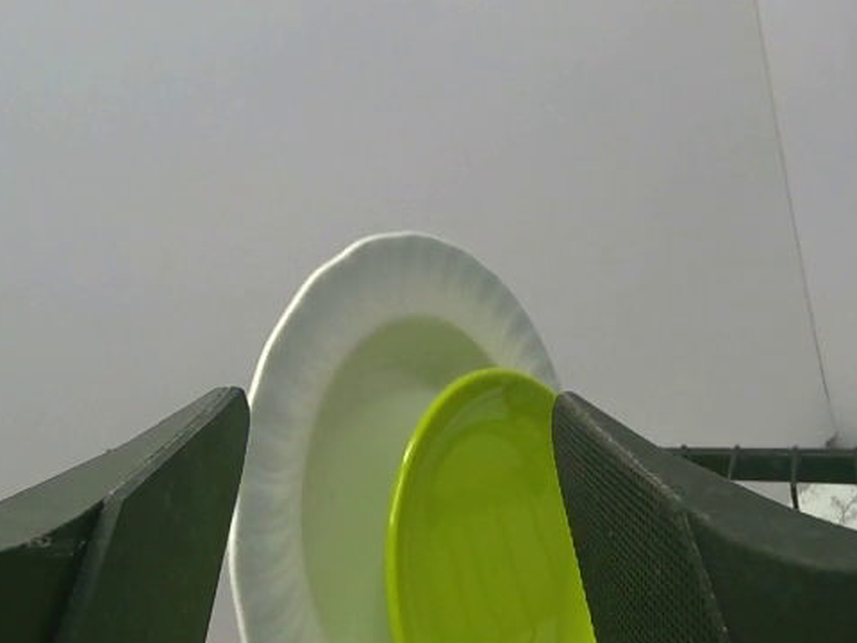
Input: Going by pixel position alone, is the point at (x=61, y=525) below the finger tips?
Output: Yes.
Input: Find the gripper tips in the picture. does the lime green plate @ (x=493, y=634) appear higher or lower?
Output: Lower.
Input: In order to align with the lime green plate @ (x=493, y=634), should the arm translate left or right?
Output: Right.
